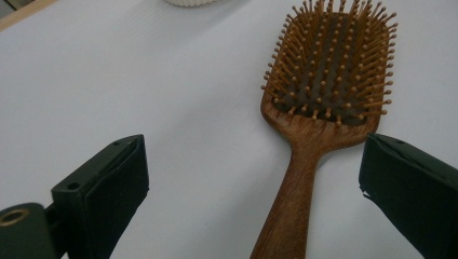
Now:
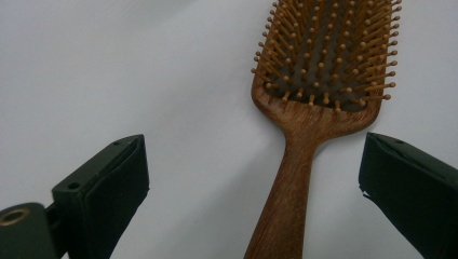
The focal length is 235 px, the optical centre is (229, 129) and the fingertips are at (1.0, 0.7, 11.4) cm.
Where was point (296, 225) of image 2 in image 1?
[300, 227]
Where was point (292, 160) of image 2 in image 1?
[297, 168]
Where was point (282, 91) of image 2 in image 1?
[288, 106]
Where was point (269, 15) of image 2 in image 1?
[278, 40]
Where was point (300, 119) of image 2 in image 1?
[305, 131]
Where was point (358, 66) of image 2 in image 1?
[357, 85]
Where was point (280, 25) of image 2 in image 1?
[287, 48]
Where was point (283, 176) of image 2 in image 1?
[288, 182]
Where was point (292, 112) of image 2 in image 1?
[297, 125]
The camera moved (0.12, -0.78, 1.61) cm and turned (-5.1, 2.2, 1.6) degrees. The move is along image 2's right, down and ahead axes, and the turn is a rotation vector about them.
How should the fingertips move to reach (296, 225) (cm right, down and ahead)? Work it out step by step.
Same point in image 1: (300, 227)
Lens distortion: small
Without the rotation = (300, 227) rotated by (5.1, -2.2, -1.6) degrees = (290, 201)
Parallax in y = 201 - 225 = -24 px
Pixels from centre = 201 - 129 = 72 px
Depth = (focal length * move down - pixels from centre * move ahead) / parallax = (235 * (-0.78) - 72 * 1.61) / (-24) = (-183.3 - 115.92) / (-24) = -299.22 / (-24) = 12.5 cm
Right of the camera = (x - centre x) * depth / focal length = (296 - 229) * 12.5 / 235 = 3.6 cm
Down from the camera = (y - centre y) * depth / focal length = (225 - 129) * 12.5 / 235 = 5.1 cm
Offset = (right, down, depth) - fingertips = (3.6, 5.1, 12.5) - (1.0, 0.7, 11.4) = (2.6, 4.4, 1.1) cm
Would the fingertips close on that exact spot? no
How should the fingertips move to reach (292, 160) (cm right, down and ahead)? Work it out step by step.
Same point in image 1: (297, 168)
Lens distortion: small
Without the rotation = (297, 168) rotated by (5.1, -2.2, -1.6) degrees = (287, 145)
Parallax in y = 145 - 160 = -15 px
Pixels from centre = 145 - 129 = 16 px
Depth = (focal length * move down - pixels from centre * move ahead) / parallax = (235 * (-0.78) - 16 * 1.61) / (-15) = (-183.3 - 25.76) / (-15) = -209.06 / (-15) = 13.9 cm
Right of the camera = (x - centre x) * depth / focal length = (292 - 229) * 13.9 / 235 = 3.7 cm
Down from the camera = (y - centre y) * depth / focal length = (160 - 129) * 13.9 / 235 = 1.8 cm
Offset = (right, down, depth) - fingertips = (3.7, 1.8, 13.9) - (1.0, 0.7, 11.4) = (2.7, 1.1, 2.5) cm
Would the fingertips close on that exact spot? no
